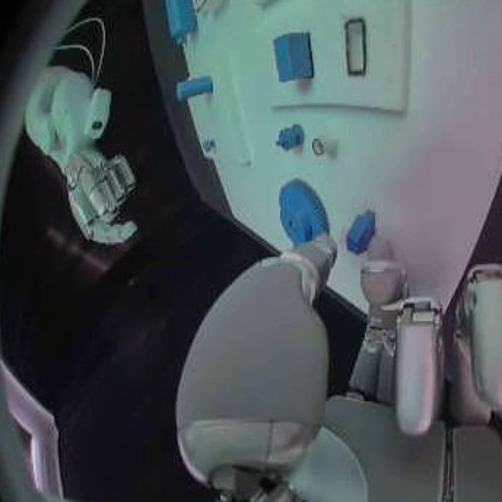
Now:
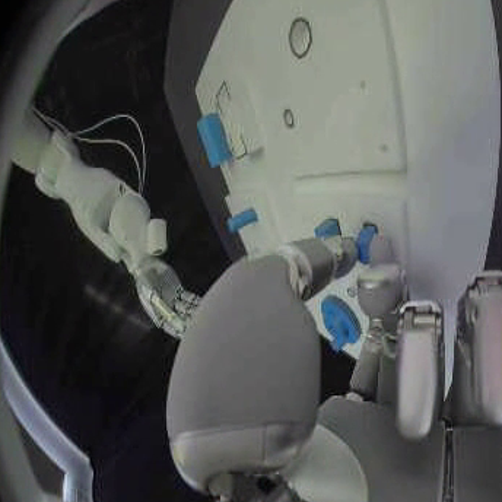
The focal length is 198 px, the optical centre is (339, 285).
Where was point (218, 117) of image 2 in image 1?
out of view
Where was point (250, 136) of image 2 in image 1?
out of view
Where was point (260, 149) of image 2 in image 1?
out of view
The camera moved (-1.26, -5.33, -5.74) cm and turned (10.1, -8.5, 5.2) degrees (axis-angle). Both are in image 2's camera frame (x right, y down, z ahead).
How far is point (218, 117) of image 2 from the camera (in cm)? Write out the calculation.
Same point in image 1: out of view, so can't triangulate
Depth ≈ 19.5 cm
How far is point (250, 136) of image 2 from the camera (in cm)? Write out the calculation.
Same point in image 1: out of view, so can't triangulate
Depth ≈ 16.4 cm
